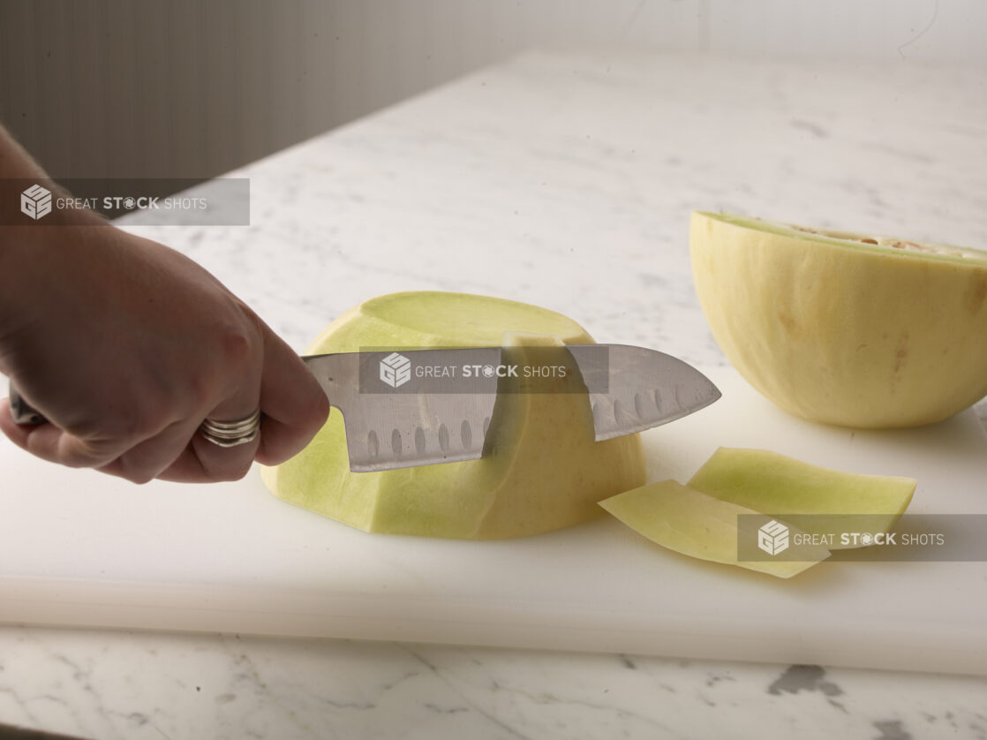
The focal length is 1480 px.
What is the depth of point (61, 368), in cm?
46.7
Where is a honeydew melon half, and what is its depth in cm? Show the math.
Pixel: (519, 436)
Edge pixels: (265, 469), (641, 448)
Size in pixels = √((641 − 265)² + (469 − 448)²) = 377 px
True size ≈ 15.8 cm
Distance = focal length × true size / size in pixels = 1480 × 15.8 / 377 = 62.0 cm
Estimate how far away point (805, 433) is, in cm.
72.9
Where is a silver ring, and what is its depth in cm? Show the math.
Pixel: (232, 430)
Edge pixels: (201, 434), (259, 426)
Size in pixels = √((259 − 201)² + (434 − 426)²) = 59 px
True size ≈ 2.1 cm
Distance = focal length × true size / size in pixels = 1480 × 2.1 / 59 = 52.7 cm
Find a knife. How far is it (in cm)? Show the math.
Pixel: (469, 388)
Edge pixels: (15, 419), (711, 384)
Size in pixels = √((711 − 15)² + (419 − 384)²) = 697 px
True size ≈ 28.7 cm
Distance = focal length × true size / size in pixels = 1480 × 28.7 / 697 = 60.9 cm
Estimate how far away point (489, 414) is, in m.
0.612
